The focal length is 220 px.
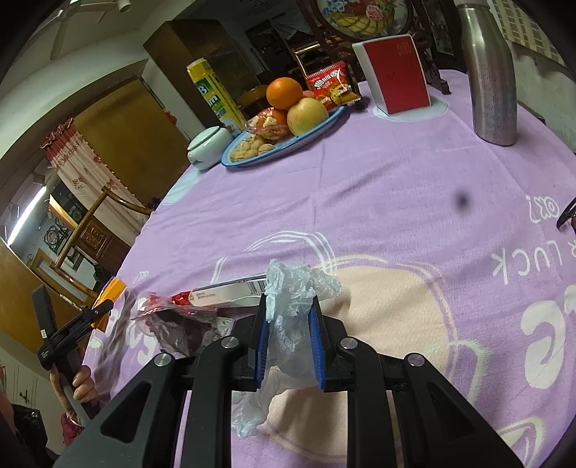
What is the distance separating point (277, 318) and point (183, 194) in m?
0.509

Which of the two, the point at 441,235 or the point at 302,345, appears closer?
the point at 302,345

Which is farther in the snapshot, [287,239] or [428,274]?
[287,239]

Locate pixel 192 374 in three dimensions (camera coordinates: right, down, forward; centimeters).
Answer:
(-3.5, 4.7, 6.4)

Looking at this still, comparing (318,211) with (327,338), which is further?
(318,211)

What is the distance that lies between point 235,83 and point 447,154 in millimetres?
2846

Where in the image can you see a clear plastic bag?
(292,310)

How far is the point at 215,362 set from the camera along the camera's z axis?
65mm

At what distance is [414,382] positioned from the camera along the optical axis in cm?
5.3

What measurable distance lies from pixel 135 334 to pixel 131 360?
4.5 cm

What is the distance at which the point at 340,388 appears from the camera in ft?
0.210

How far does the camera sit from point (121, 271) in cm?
43.8

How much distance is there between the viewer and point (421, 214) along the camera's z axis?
0.170 m

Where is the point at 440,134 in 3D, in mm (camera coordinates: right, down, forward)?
(204, -149, 222)

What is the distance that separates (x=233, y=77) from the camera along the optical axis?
2127 millimetres

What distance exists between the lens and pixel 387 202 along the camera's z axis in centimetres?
19.7

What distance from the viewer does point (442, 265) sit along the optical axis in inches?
5.30

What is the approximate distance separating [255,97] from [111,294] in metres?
2.008
